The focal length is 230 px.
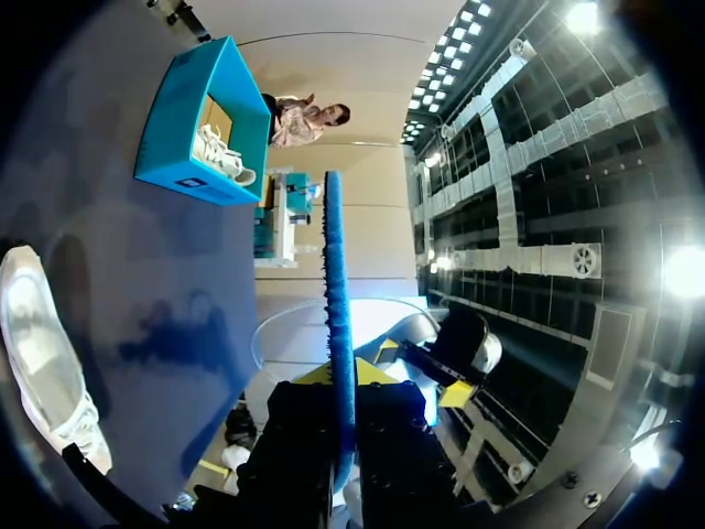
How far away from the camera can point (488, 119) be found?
3913mm

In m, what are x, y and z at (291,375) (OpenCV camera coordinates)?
(-0.569, 1.022, 2.057)

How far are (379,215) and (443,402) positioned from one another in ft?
7.69

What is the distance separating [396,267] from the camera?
2314 millimetres

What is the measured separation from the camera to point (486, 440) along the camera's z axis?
160.74 inches

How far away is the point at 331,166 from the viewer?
244.4 centimetres

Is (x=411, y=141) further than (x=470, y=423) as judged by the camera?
Yes

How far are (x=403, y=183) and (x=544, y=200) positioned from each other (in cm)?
327.5

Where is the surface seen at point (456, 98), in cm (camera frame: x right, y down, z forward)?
(295.5, -474.7, 464.4)

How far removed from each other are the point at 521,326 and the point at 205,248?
17.425ft

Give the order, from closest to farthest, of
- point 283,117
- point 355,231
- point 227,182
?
point 227,182
point 283,117
point 355,231

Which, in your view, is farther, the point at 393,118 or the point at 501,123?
the point at 501,123

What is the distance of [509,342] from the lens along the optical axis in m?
4.10

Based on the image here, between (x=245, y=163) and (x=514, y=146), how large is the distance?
520.8cm

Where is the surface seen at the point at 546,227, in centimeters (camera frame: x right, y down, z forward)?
(378.4, -81.7, 322.7)

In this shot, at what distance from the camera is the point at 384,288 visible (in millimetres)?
2254

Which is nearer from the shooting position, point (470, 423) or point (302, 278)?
point (302, 278)

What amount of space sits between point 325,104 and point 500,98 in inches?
174.57

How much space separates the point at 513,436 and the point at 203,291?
6.26 m

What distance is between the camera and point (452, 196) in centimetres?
586.9

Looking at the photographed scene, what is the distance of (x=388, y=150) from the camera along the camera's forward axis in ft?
8.31

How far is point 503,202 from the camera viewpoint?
4.12 metres

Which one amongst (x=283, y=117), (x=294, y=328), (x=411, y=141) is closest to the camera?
(x=283, y=117)
